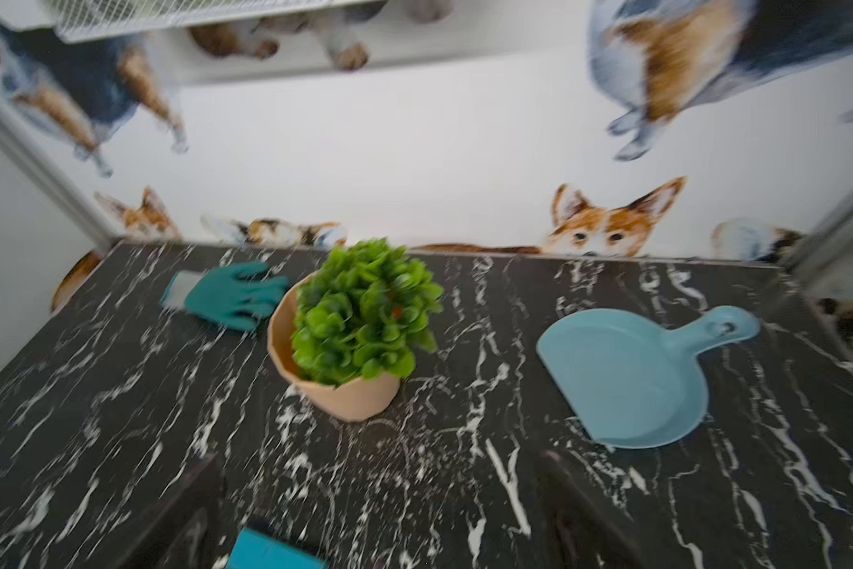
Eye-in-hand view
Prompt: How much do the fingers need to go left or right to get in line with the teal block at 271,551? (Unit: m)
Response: From here, 0.106m to the left.

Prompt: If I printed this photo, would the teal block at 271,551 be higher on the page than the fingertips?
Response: No.

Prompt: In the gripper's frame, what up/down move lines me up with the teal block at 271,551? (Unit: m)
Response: It's 0.249m down.

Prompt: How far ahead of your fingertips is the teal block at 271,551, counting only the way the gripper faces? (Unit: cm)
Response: Something like 10.1cm.

